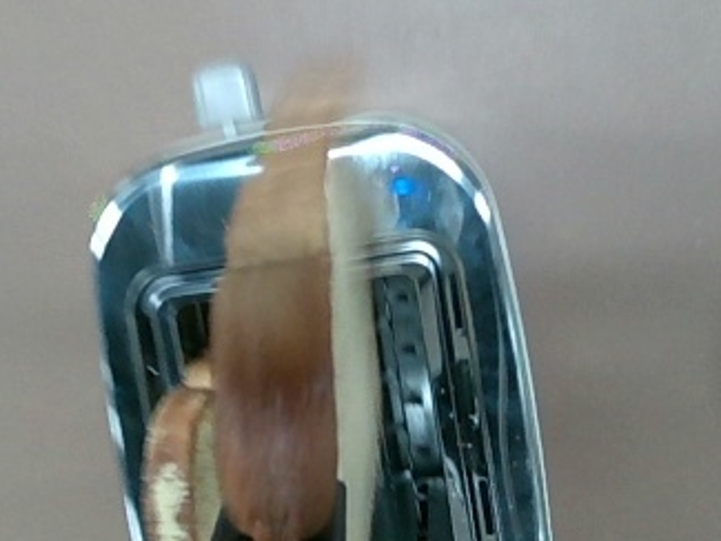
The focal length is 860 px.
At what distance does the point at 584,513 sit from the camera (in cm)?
50.3

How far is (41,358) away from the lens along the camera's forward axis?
20.15 inches

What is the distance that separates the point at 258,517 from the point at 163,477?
0.467ft

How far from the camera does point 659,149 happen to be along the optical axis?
1.522ft

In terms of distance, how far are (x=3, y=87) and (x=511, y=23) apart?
291 millimetres

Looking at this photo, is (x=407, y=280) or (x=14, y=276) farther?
(x=14, y=276)

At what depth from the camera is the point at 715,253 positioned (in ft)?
1.547

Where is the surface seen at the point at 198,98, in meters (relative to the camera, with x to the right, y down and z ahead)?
(-0.091, -0.097, 0.477)

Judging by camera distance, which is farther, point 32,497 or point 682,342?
point 32,497

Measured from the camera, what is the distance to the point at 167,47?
18.65 inches

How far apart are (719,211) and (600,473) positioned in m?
0.161

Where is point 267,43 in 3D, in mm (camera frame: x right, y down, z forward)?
(-52, -127, 470)

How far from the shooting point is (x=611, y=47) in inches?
17.97

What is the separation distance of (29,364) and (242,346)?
40.9cm

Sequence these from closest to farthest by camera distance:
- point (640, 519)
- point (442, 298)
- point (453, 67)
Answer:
point (442, 298), point (453, 67), point (640, 519)

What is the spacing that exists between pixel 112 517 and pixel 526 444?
31.1 centimetres

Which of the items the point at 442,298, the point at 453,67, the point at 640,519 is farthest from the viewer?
the point at 640,519

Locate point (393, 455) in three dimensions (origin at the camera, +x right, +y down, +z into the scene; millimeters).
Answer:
(12, 67, 322)

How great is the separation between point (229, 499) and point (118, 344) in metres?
0.180

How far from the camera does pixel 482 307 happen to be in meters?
0.301

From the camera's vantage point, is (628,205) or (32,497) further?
(32,497)

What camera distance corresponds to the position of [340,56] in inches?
18.42

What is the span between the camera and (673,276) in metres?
0.475
